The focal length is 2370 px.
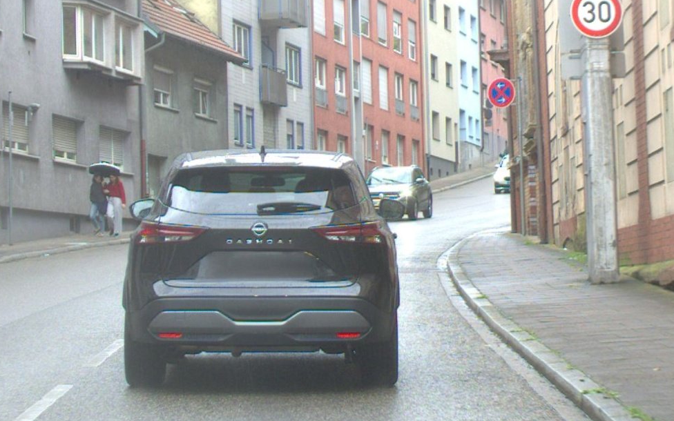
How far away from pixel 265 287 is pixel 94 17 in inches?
1803

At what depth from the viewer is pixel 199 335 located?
14.7 meters

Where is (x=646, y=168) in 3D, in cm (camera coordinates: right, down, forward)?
(376, -50, 2870)

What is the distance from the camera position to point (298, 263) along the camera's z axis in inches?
571

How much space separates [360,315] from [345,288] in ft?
0.66

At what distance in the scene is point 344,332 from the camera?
579 inches

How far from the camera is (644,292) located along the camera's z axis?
27818mm

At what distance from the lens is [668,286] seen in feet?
87.0

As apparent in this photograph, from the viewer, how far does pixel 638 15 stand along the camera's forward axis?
26917 mm

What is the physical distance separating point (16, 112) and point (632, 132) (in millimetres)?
26026

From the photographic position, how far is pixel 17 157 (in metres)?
53.6

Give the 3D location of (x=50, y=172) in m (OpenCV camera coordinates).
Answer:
(-6.81, -0.90, 56.17)

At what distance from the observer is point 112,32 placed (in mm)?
60930

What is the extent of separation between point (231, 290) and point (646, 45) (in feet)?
43.9

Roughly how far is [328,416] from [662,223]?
12.6 meters

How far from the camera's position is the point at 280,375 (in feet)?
48.7

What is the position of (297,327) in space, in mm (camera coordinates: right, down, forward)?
(-245, 719, 14687)

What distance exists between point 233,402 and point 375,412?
0.89 meters
